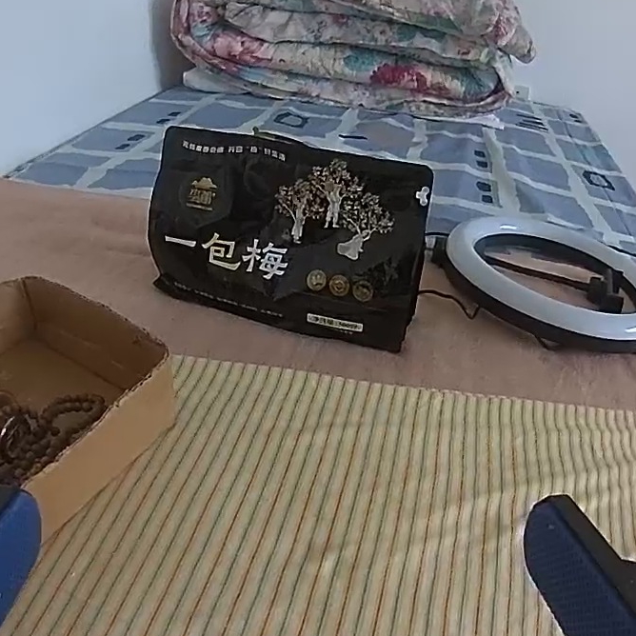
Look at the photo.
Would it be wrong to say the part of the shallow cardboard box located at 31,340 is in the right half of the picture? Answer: yes
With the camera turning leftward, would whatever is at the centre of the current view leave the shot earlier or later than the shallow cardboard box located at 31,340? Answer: earlier
